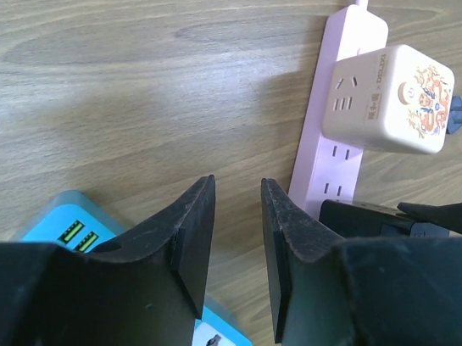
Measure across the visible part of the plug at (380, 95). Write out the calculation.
Real size ≈ 7.5 cm
Opposite edges: (328, 88), (450, 106)
Size in pixels = √((450 − 328)² + (106 − 88)²) = 123 px
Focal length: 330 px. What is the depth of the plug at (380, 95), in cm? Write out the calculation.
Depth = focal length × real size ÷ size in pixels = 330 × 7.5 ÷ 123 = 20.1 cm
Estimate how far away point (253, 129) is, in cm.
24.3
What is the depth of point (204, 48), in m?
0.223
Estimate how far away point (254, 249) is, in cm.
25.1
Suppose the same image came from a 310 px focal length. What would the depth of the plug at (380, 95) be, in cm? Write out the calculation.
Depth = focal length × real size ÷ size in pixels = 310 × 7.5 ÷ 123 = 18.9 cm
